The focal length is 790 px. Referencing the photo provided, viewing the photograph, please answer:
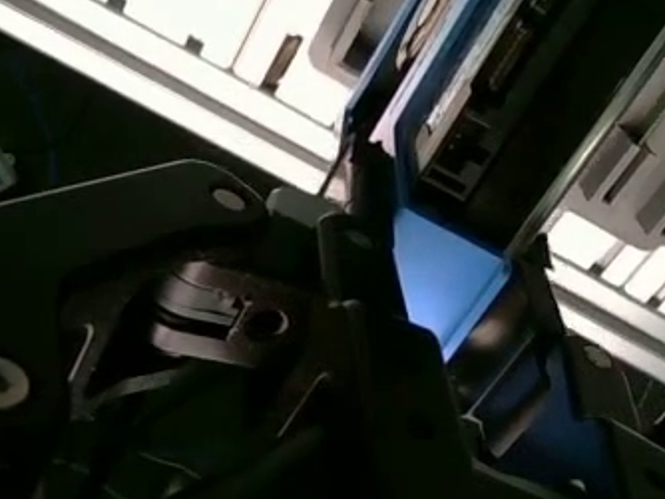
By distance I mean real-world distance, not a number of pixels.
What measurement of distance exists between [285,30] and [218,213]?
0.285 metres

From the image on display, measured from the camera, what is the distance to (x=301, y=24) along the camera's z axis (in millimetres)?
373

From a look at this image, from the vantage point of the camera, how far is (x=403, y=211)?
0.426 ft

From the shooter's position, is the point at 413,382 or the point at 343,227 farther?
the point at 343,227

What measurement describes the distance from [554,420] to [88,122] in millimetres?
1253

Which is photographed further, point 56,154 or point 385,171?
point 56,154

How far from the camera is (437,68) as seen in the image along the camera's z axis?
14.8cm

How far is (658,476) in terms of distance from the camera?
0.091 m

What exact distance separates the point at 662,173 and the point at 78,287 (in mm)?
349

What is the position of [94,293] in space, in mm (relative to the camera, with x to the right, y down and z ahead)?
(-27, 5, 90)

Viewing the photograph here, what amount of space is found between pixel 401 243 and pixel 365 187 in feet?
0.041

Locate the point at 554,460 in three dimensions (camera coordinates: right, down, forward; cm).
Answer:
(3.1, 2.9, 10.6)

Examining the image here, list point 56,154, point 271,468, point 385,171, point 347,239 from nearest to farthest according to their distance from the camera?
point 271,468
point 347,239
point 385,171
point 56,154

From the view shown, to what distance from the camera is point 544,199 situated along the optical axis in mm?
132

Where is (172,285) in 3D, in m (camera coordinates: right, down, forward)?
(-0.021, 0.005, 0.104)

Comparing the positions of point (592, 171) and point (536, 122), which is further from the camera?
point (592, 171)

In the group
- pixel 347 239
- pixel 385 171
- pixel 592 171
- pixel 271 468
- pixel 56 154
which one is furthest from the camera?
pixel 56 154

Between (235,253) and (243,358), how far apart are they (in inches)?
0.57

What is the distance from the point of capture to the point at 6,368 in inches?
2.76

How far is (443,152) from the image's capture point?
133mm

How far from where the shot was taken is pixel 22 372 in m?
0.070

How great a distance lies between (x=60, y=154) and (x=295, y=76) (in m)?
1.009

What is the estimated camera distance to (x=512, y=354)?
0.424 ft
